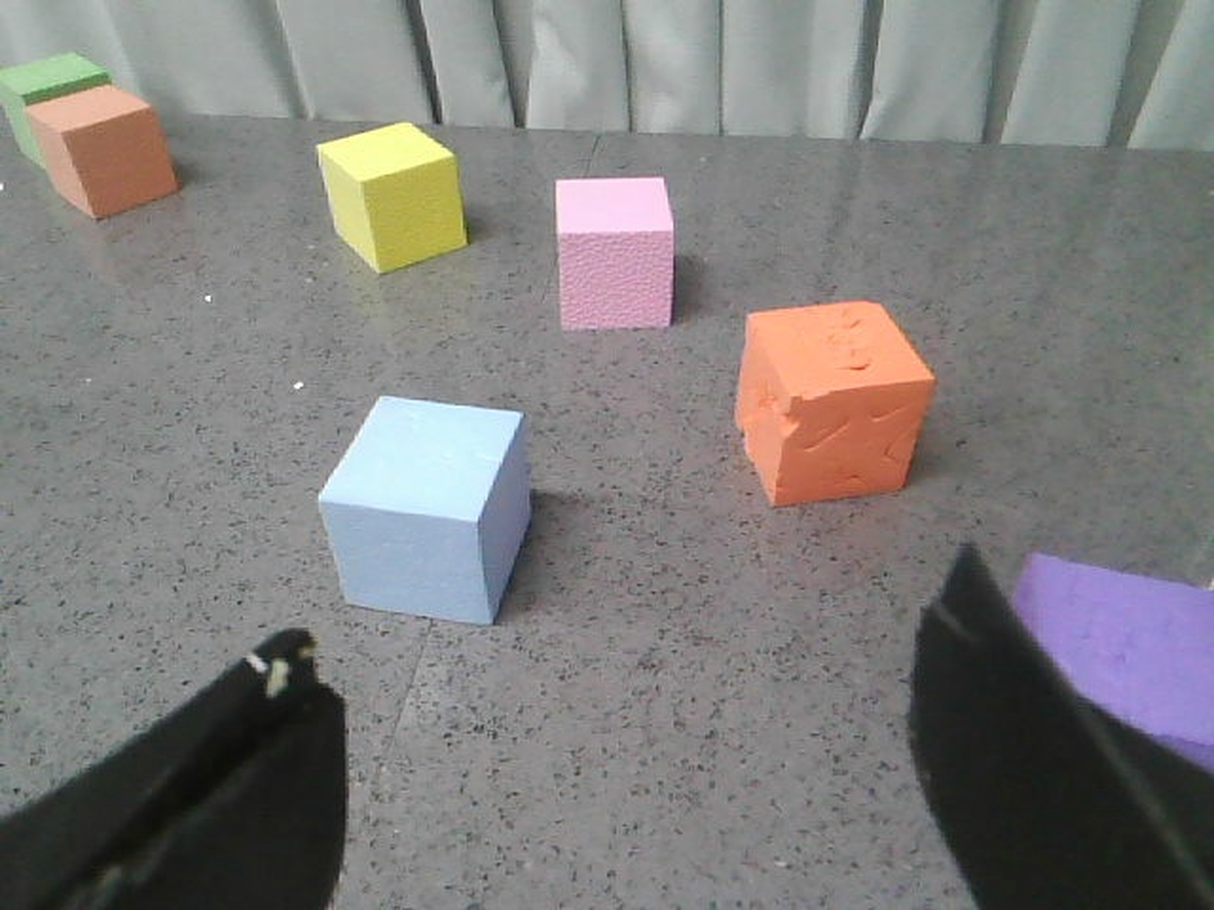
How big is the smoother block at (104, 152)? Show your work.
Real size ≈ 8.0 cm
Endpoints: (83, 92), (125, 210)
Apparent size = √((125 - 83)² + (210 - 92)²) = 125 px
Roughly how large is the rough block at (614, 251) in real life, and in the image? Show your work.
Real size ≈ 8.1 cm
Endpoints: (614, 179), (614, 327)
Apparent size = 327 - 179 = 148 px
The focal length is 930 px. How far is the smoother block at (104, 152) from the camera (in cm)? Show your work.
Distance from the camera = focal length × real size / apparent size = 930 × 8.0 / 125 = 59.5 cm
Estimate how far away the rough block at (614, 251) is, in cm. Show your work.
Distance from the camera = focal length × real size / apparent size = 930 × 8.1 / 148 = 50.9 cm
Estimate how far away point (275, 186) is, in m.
0.654
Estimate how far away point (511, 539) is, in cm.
37.1
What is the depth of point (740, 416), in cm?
43.7
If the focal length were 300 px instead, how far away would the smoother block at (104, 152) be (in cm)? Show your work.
Distance from the camera = focal length × real size / apparent size = 300 × 8.0 / 125 = 19.2 cm
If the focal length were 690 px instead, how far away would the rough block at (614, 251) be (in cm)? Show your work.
Distance from the camera = focal length × real size / apparent size = 690 × 8.1 / 148 = 37.8 cm
